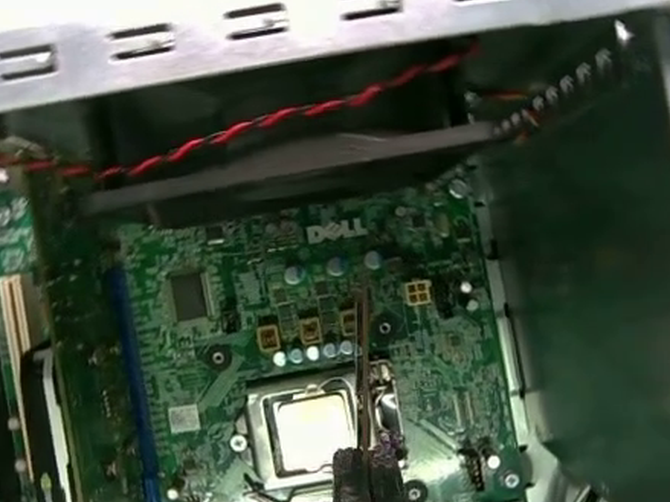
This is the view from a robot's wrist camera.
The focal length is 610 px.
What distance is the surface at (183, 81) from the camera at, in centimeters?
roughly 11.5 cm

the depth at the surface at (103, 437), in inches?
roughly 8.6 in

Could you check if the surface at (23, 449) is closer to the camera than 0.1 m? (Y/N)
N

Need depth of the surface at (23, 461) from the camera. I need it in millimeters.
roughly 253 mm

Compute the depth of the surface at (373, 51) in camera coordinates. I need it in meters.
roughly 0.122 m

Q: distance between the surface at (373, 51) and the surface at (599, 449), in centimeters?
roughly 15.9 cm

